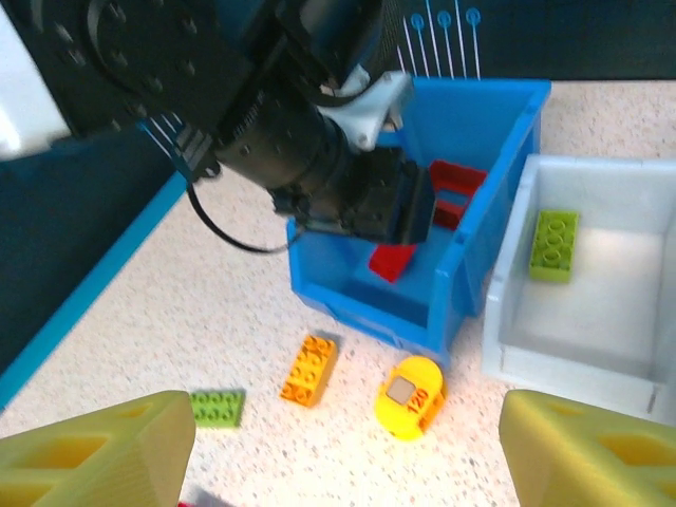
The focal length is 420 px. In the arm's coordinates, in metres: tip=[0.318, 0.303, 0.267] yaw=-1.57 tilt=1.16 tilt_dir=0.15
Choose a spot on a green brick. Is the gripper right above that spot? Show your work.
Green brick: pixel (217, 409)
Spot straight below the gripper: below the picture
Gap right in the picture ≈ -0.216 m
Gap up in the picture ≈ 0.103 m
Picture right, in the arm's axes = (cos(yaw), sin(yaw)) = (cos(-1.57), sin(-1.57)) = (0.001, -1.000)
Picture up, in the arm's axes = (-sin(yaw), cos(yaw)) = (1.000, 0.001)
Move = gap right × picture right + gap up × picture up = -0.216 × (0.001, -1.000) + 0.103 × (1.000, 0.001) = (0.103, 0.216) m
Goal = tip + move = (0.318, 0.303) + (0.103, 0.216) = (0.421, 0.519) m
Distance to move = √(0.103² + 0.216²) = 0.239 m
Lined up (within 0.02 m)? 0.239 ≥ 0.02, so no
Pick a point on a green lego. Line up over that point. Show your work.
Green lego: pixel (552, 254)
Spot straight below the gripper: below the picture
Gap right in the picture ≈ 0.109 m
Gap up in the picture ≈ 0.191 m
Picture right, in the arm's axes = (cos(yaw), sin(yaw)) = (cos(-1.57), sin(-1.57)) = (0.001, -1.000)
Picture up, in the arm's axes = (-sin(yaw), cos(yaw)) = (1.000, 0.001)
Move = gap right × picture right + gap up × picture up = 0.109 × (0.001, -1.000) + 0.191 × (1.000, 0.001) = (0.191, -0.109) m
Goal = tip + move = (0.318, 0.303) + (0.191, -0.109) = (0.509, 0.194) m
Distance to move = √(0.191² + (-0.109)²) = 0.220 m
Lined up to begin with (within 0.02 m)? 0.220 ≥ 0.02, so no
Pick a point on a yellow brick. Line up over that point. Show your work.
Yellow brick: pixel (303, 388)
Spot straight below the gripper: below the picture
Gap right in the picture ≈ -0.121 m
Gap up in the picture ≈ 0.107 m
Picture right, in the arm's axes = (cos(yaw), sin(yaw)) = (cos(-1.57), sin(-1.57)) = (0.001, -1.000)
Picture up, in the arm's axes = (-sin(yaw), cos(yaw)) = (1.000, 0.001)
Move = gap right × picture right + gap up × picture up = -0.121 × (0.001, -1.000) + 0.107 × (1.000, 0.001) = (0.107, 0.121) m
Goal = tip + move = (0.318, 0.303) + (0.107, 0.121) = (0.425, 0.424) m
Distance to move = √(0.107² + 0.121²) = 0.162 m
Lined up to begin with (within 0.02 m)? 0.162 ≥ 0.02, so no
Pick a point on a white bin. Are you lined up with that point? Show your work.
White bin: pixel (593, 338)
Spot straight below the gripper: below the picture
Gap right in the picture ≈ 0.119 m
Gap up in the picture ≈ 0.120 m
Picture right, in the arm's axes = (cos(yaw), sin(yaw)) = (cos(-1.57), sin(-1.57)) = (0.001, -1.000)
Picture up, in the arm's axes = (-sin(yaw), cos(yaw)) = (1.000, 0.001)
Move = gap right × picture right + gap up × picture up = 0.119 × (0.001, -1.000) + 0.120 × (1.000, 0.001) = (0.120, -0.119) m
Goal = tip + move = (0.318, 0.303) + (0.120, -0.119) = (0.438, 0.184) m
Distance to move = √(0.120² + (-0.119)²) = 0.169 m
Lined up (within 0.02 m)? 0.169 ≥ 0.02, so no
